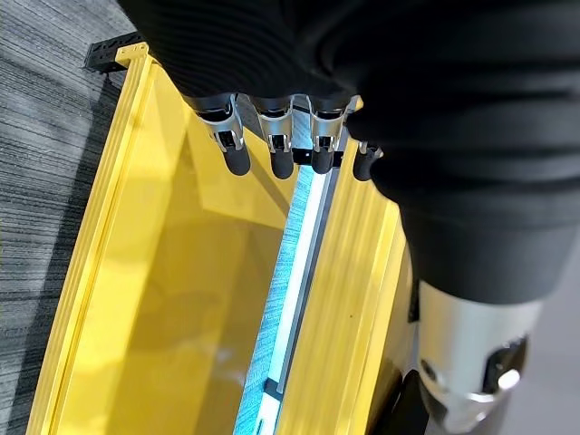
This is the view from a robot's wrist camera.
1. Okay, the surface at (x=49, y=161) versus the surface at (x=261, y=48): which one's closer to the camera?
(A) the surface at (x=49, y=161)
(B) the surface at (x=261, y=48)
(B)
2. Okay, the surface at (x=439, y=333) versus the surface at (x=118, y=176): which one's closer to the camera?
(A) the surface at (x=118, y=176)
(B) the surface at (x=439, y=333)
(B)
3. Okay, the surface at (x=174, y=243) versus the surface at (x=472, y=271): which one's closer to the camera?
(A) the surface at (x=174, y=243)
(B) the surface at (x=472, y=271)
(B)
4. Would you say the surface at (x=426, y=251) lies more than 0.1 m from where the camera is?
(A) No
(B) Yes
(A)
